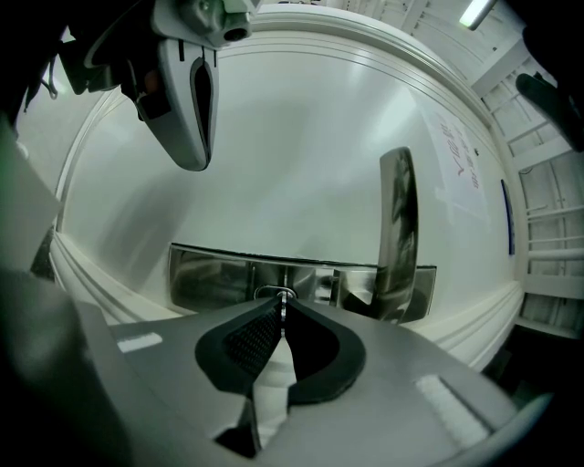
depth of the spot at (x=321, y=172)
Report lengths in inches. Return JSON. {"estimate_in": 5.9}
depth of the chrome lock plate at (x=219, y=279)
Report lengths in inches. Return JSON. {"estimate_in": 5.1}
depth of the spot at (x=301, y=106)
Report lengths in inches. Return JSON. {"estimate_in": 6.3}
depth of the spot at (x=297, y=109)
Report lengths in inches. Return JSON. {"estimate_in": 6.2}
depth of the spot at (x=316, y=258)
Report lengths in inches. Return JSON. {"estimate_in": 5.5}
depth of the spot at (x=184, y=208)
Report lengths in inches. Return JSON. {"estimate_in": 5.6}
